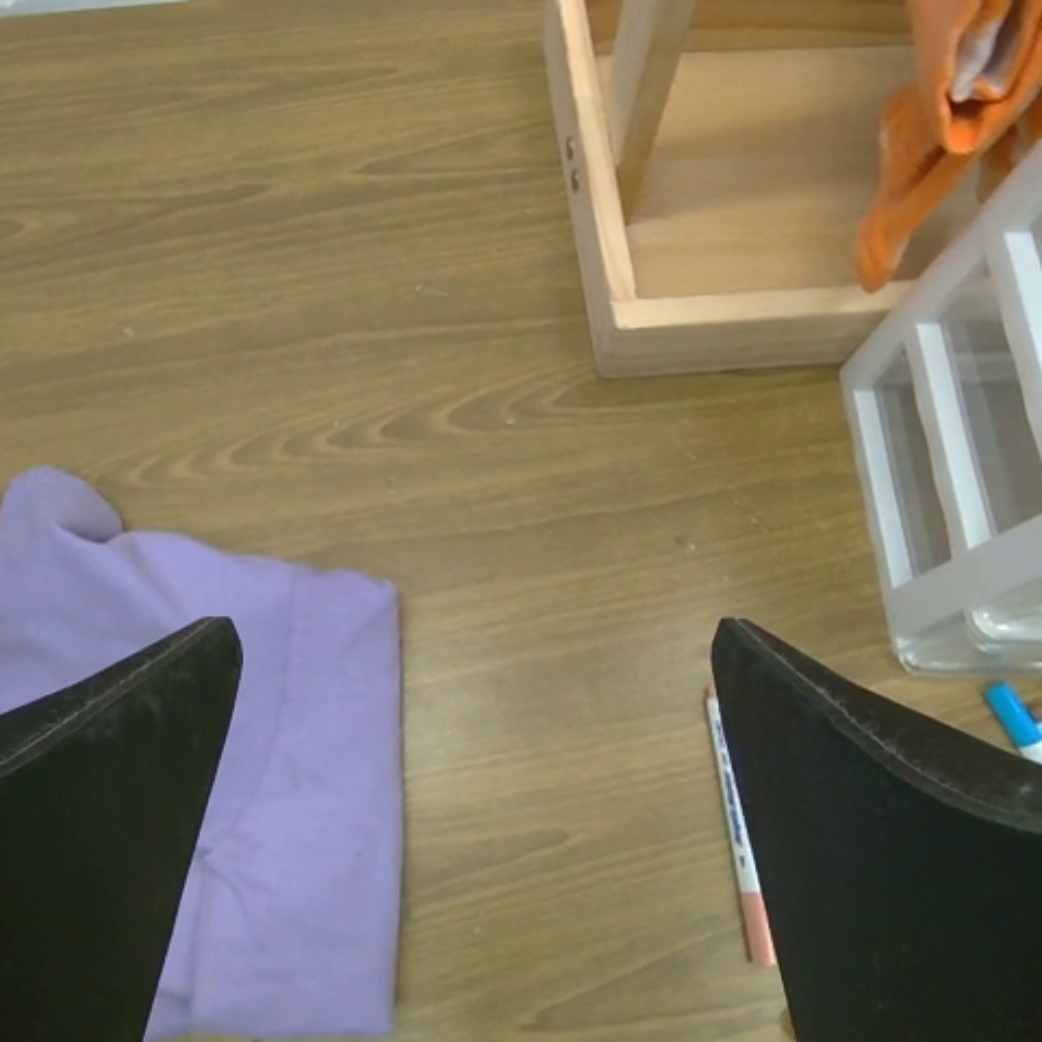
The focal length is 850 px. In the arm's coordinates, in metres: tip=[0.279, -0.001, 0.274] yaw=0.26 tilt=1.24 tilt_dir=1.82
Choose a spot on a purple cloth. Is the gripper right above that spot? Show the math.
Purple cloth: pixel (283, 943)
Where the gripper would land: (465, 774)
Error right in the image ≈ -0.071 m
Error up in the image ≈ -0.068 m
Image right, in the arm's axes = (cos(yaw), sin(yaw)) = (cos(0.26), sin(0.26)) = (0.966, 0.257)
Image up, in the arm's axes = (-sin(yaw), cos(yaw)) = (-0.257, 0.966)
Move = error right * image right + error up * image up = -0.071 * (0.966, 0.257) + (-0.068) * (-0.257, 0.966) = (-0.051, -0.084) m
New position = tip + move = (0.279, -0.001) + (-0.051, -0.084) = (0.228, -0.085) m
Distance to move = sqrt((-0.051)^2 + (-0.084)^2) = 0.098 m
Lined up (within 0.02 m)? 0.098 >= 0.02, so no
